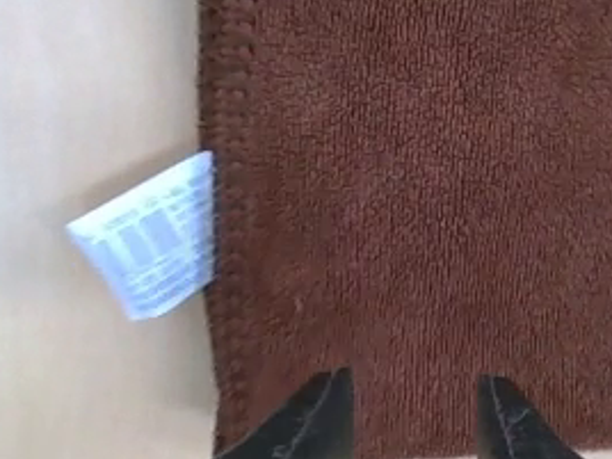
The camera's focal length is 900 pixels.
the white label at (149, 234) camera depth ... 18.4 cm.
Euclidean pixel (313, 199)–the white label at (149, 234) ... 3.3 cm.
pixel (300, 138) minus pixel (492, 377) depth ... 4.2 cm.
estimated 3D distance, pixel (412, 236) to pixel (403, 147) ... 1.9 cm.
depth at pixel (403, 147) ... 18.2 cm.
